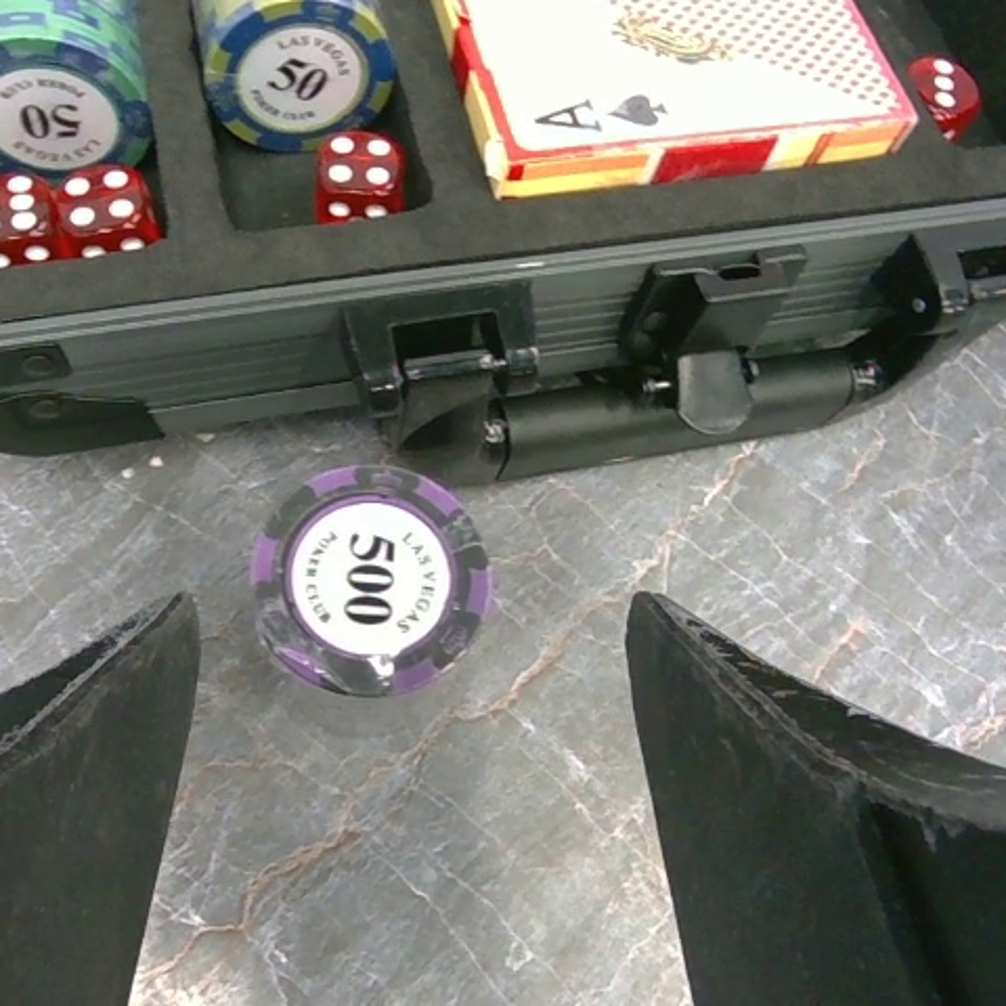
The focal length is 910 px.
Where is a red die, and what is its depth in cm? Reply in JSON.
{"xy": [357, 187], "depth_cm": 18.3}
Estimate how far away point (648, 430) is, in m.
0.213
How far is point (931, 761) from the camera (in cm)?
8.2
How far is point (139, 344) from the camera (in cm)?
16.7
